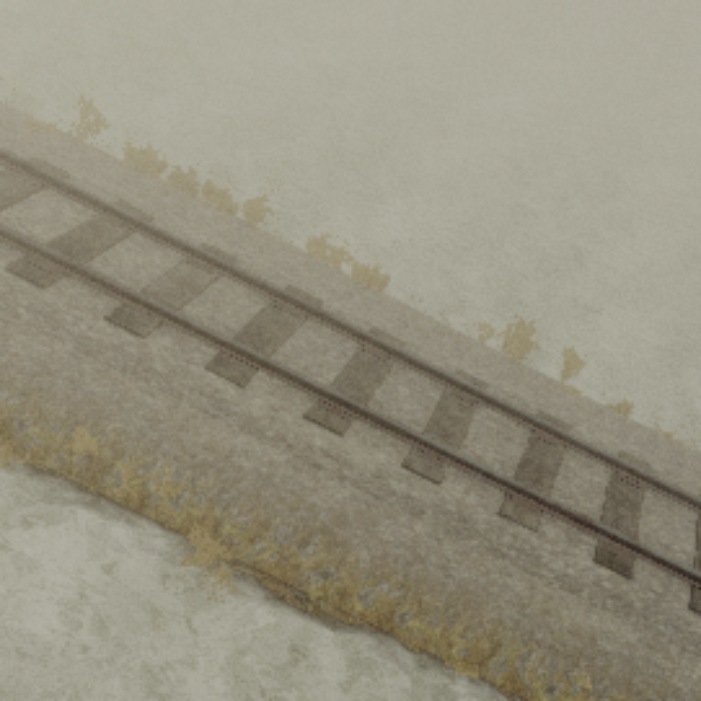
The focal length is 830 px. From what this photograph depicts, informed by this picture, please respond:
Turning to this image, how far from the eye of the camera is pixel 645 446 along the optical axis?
12823 mm

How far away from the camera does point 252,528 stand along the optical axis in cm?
993

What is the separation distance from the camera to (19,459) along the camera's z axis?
1027 centimetres

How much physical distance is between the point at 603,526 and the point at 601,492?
0.96 metres

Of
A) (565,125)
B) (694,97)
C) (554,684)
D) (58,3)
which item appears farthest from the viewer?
(694,97)

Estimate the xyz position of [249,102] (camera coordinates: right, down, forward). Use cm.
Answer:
(-207, -544, 2029)

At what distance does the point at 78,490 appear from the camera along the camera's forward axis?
33.4 ft

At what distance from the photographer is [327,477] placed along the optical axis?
1050 centimetres

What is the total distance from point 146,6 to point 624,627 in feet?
64.2

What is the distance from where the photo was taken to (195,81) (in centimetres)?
2034

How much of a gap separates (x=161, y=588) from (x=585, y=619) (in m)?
5.09

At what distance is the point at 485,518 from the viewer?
10.4 meters

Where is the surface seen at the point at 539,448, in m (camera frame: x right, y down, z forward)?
(2.78, 1.46, 11.72)

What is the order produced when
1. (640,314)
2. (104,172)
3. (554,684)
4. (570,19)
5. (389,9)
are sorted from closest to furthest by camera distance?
(554,684) < (104,172) < (640,314) < (389,9) < (570,19)

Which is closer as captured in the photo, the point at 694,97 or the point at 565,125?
the point at 565,125

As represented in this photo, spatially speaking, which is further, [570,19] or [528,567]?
[570,19]

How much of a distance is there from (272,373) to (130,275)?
2557 mm

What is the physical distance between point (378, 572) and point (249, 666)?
5.85 ft

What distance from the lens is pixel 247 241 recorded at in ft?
46.5

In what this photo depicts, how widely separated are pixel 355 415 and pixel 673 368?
8409 millimetres

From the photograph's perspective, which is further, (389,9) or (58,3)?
(389,9)

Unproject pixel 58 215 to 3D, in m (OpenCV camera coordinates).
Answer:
(-4.01, -1.79, 13.00)

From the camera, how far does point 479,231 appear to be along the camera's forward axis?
731 inches
